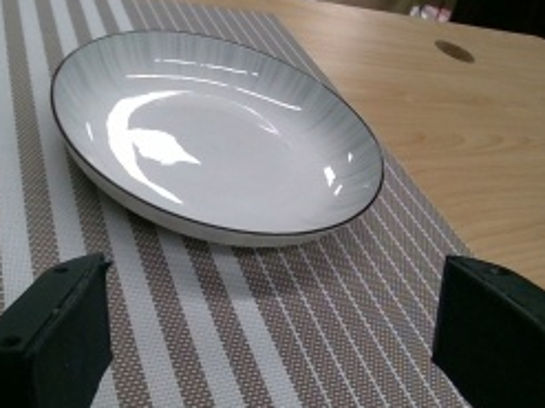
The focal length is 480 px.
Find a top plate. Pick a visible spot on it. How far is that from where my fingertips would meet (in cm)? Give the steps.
Where the fingertips would meet: pixel (272, 290), depth ≈ 11.4 cm
Top plate: pixel (212, 137), depth ≈ 28.9 cm
Ahead = object depth - fingertip depth = 28.9 - 11.4 = 17.5 cm
Right of the fingertips ≈ -2.1 cm
Down from the fingertips ≈ -8.0 cm
Straight-line distance = sqrt(ahead^2 + right^2 + down^2) = sqrt(17.5^2 + (-2.1)^2 + (-8.0)^2) = 19.4 cm
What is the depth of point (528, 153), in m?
0.405
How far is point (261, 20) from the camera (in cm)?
43.9
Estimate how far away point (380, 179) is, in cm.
24.9
